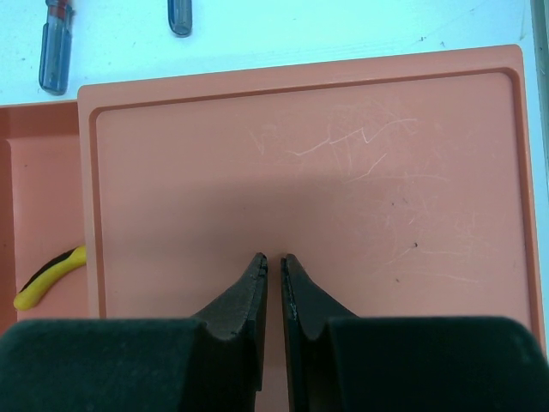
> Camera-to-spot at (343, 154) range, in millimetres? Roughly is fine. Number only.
143
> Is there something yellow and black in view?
Yes, there is.
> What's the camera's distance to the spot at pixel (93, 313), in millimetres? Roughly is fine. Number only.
152
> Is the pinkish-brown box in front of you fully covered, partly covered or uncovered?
It is partly covered, with its left end left exposed.
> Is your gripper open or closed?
Nearly closed, with a small gap.
